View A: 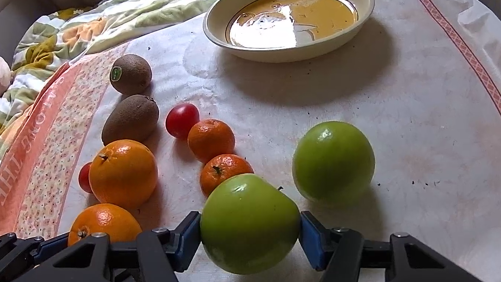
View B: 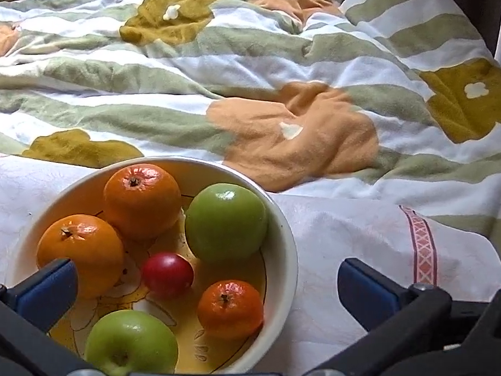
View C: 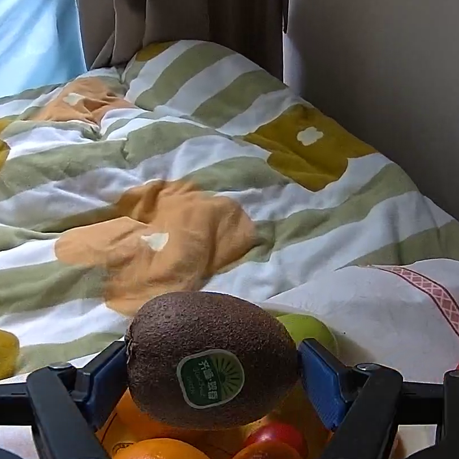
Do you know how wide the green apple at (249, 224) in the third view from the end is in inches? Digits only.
2
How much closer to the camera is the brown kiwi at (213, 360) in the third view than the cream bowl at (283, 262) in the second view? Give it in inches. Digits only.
5
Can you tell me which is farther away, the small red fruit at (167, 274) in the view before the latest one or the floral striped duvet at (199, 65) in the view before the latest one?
floral striped duvet
